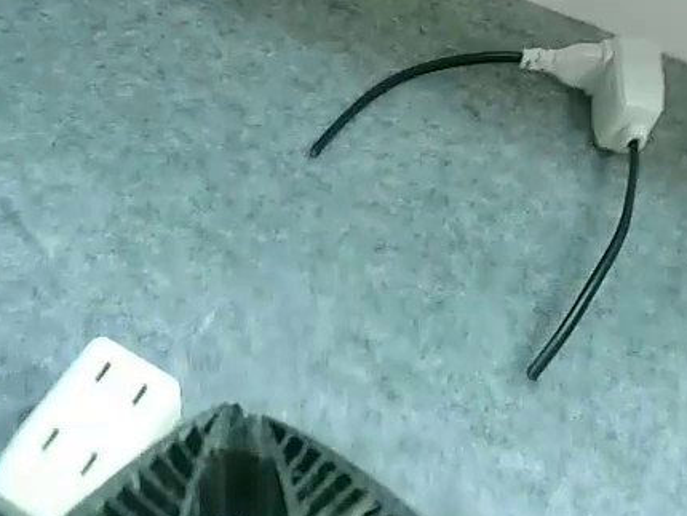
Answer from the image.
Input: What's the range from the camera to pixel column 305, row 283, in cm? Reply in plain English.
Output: The camera sees pixel column 305, row 283 at a depth of 25.6 centimeters.
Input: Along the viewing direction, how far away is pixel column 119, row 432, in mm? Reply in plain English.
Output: The estimated depth of pixel column 119, row 432 from the camera is 184 millimeters.
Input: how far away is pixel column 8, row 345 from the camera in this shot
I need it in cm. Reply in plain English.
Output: Looking through the camera, pixel column 8, row 345 is about 21.2 centimeters away.
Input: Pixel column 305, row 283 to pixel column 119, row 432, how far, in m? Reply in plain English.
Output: The 3D distance between pixel column 305, row 283 and pixel column 119, row 432 comes to 0.093 meters.
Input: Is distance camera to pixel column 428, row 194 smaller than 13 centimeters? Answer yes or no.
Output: No.
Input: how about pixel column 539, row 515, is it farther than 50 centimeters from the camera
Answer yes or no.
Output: No.
